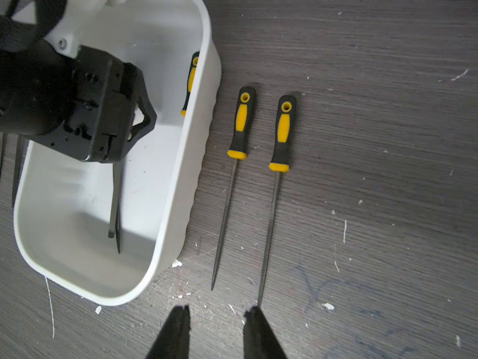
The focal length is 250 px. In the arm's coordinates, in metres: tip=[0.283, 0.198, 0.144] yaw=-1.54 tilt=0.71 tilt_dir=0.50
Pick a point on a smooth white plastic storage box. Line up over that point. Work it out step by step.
Smooth white plastic storage box: at (162, 25)
Going straight down, the gripper lands at: (278, 262)
Gap right in the picture ~ -0.099 m
Gap up in the picture ~ 0.206 m
Picture right, in the arm's axes = (cos(yaw), sin(yaw)) = (cos(-1.54), sin(-1.54)) = (0.031, -1.000)
Picture up, in the arm's axes = (-sin(yaw), cos(yaw)) = (1.000, 0.031)
Move = gap right * picture right + gap up * picture up = -0.099 * (0.031, -1.000) + 0.206 * (1.000, 0.031) = (0.203, 0.105) m
Goal = tip + move = (0.283, 0.198) + (0.203, 0.105) = (0.486, 0.303) m
Distance to move = sqrt(0.203**2 + 0.105**2) = 0.229 m
Lined up to begin with (within 0.02 m)? 0.229 >= 0.02, so no
